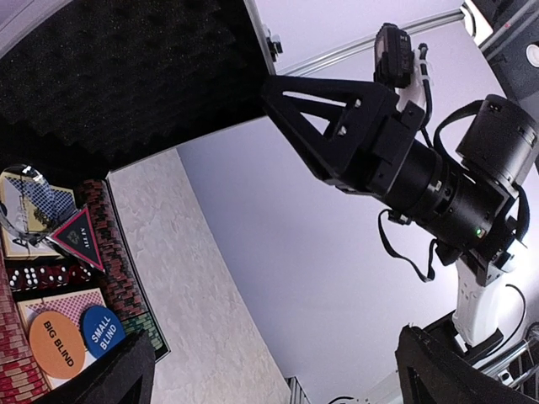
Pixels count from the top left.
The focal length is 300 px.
> The orange disc seen at (56, 342): how far in front of the fingers, along the direction the hand points? Roughly is fine.
30 millimetres ahead.
> What lateral offset do the fingertips have to make up to be aligned with the dark triangular marker? Roughly is fine.
Looks like 161 millimetres left.
> Before grasping the orange disc seen at (56, 342), what lateral and vertical alignment move is needed? Roughly is fine.
Adjust 144 millimetres left and 63 millimetres down.
> How far must I push the gripper forward so the fingertips line up with the blue disc seen at (104, 332)? Roughly is fine.
The blue disc seen at (104, 332) is 71 millimetres ahead.
> Distance the end effector must still advance to draw even with the dark triangular marker? Roughly is fine.
About 114 millimetres.
